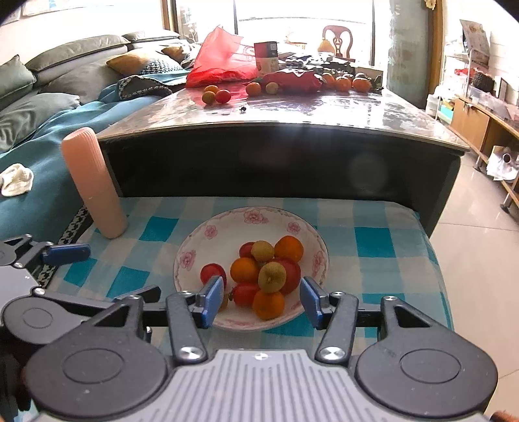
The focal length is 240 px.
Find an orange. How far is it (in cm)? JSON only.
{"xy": [267, 305], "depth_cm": 22.6}
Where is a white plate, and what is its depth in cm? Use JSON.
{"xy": [217, 241], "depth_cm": 32.7}
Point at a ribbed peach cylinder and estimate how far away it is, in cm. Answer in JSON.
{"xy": [83, 158], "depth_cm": 26.2}
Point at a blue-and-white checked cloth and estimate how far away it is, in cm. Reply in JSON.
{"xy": [381, 252], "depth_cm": 30.0}
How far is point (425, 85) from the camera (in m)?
1.911
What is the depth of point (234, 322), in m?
0.232
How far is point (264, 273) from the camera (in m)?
0.221
